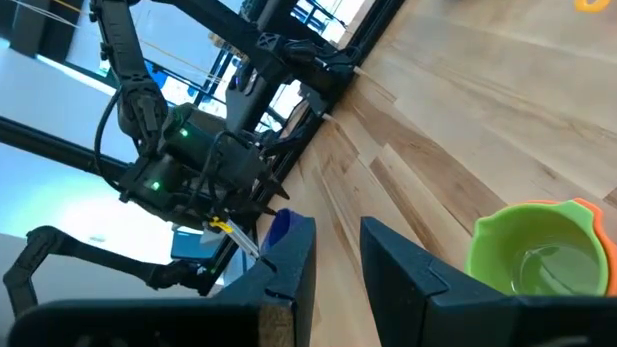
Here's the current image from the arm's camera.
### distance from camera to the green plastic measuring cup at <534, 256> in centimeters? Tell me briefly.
Around 24.3 centimeters.

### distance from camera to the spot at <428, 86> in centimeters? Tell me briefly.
Around 44.0 centimeters.

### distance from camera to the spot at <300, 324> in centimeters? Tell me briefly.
Around 6.5 centimeters.

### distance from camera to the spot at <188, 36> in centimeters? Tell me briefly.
Around 294.9 centimeters.

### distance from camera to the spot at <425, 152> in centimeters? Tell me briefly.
Around 39.7 centimeters.

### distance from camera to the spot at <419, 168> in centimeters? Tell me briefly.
Around 39.6 centimeters.

